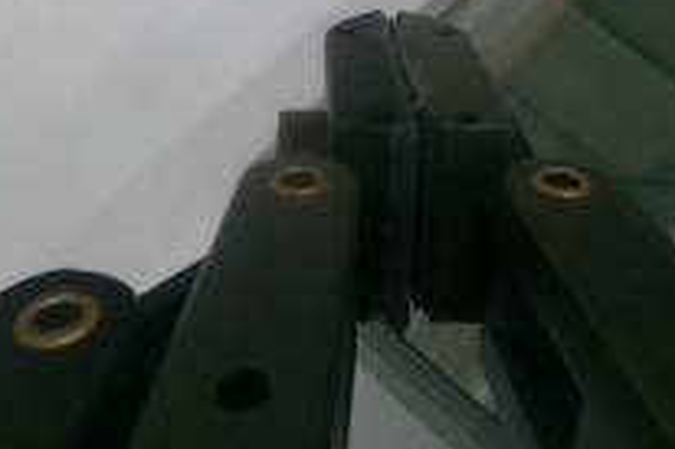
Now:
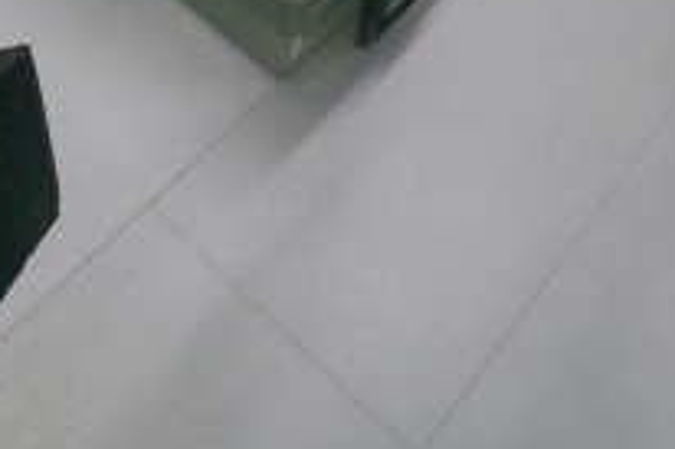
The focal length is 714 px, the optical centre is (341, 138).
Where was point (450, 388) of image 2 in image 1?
out of view
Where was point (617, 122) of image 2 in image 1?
out of view
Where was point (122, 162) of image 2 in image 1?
out of view
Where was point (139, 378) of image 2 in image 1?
out of view
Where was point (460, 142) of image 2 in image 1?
out of view
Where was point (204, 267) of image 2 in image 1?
out of view
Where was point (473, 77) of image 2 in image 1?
out of view
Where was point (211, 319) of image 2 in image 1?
out of view
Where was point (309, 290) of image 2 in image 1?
out of view
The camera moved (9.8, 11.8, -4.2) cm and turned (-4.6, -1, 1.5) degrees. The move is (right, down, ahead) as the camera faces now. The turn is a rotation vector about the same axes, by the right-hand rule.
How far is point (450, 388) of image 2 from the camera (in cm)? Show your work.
Match in image 1: out of view, so can't triangulate
Depth ~ 18.0 cm
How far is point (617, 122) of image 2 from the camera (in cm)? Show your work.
Match in image 1: out of view, so can't triangulate
Depth ~ 21.8 cm
